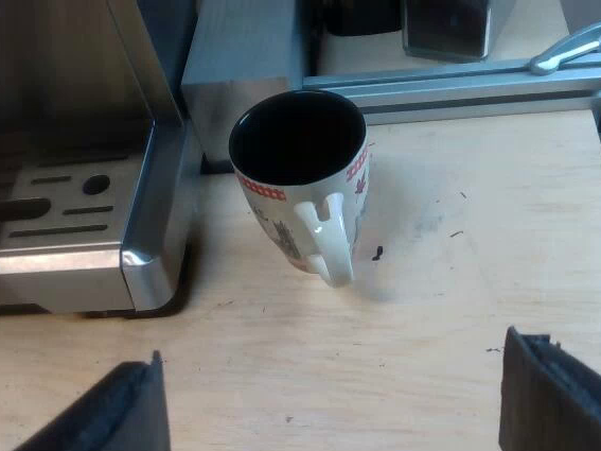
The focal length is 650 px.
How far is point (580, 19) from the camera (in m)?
1.36
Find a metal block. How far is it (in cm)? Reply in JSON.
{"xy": [243, 64], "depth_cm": 46.9}
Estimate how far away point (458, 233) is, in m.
0.45
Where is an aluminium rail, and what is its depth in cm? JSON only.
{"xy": [459, 85], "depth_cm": 50.4}
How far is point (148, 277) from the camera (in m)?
0.40
